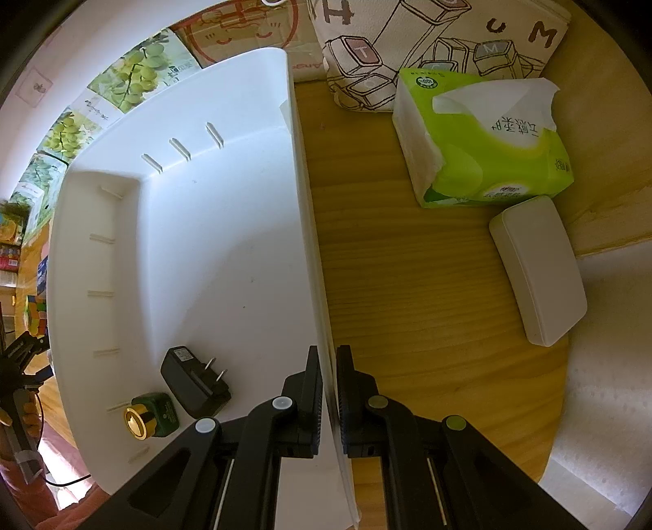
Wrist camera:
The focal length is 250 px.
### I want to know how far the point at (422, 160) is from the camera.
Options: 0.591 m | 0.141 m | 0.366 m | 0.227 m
0.141 m

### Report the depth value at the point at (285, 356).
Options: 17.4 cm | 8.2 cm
17.4 cm

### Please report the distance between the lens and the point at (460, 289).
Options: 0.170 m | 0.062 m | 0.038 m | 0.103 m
0.170 m

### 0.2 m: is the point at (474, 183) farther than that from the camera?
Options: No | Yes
No

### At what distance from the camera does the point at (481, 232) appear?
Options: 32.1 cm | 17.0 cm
17.0 cm

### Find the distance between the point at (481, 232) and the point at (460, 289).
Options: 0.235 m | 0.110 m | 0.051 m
0.051 m

